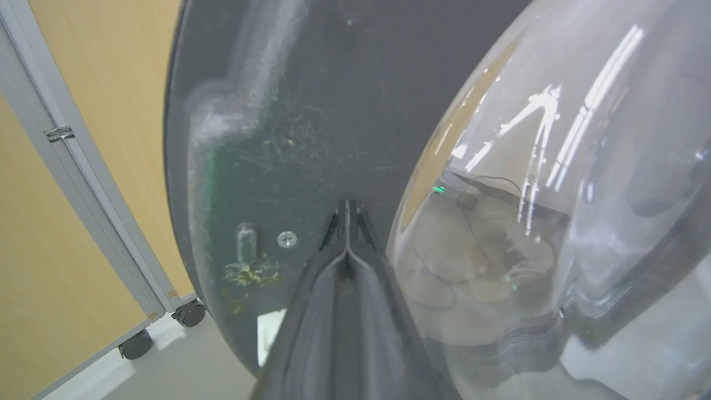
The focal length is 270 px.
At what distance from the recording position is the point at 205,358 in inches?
23.48

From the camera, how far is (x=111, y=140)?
18.23 inches

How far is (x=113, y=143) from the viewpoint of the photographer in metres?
0.47

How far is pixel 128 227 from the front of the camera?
0.52 meters

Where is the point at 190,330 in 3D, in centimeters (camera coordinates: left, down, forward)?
(40.0, 34.3, 65.9)

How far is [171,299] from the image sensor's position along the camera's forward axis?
24.26 inches

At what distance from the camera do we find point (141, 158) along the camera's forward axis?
0.50m

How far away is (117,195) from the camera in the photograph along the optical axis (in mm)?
491

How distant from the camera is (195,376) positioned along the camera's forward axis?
0.56 meters

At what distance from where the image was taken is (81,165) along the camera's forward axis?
452mm
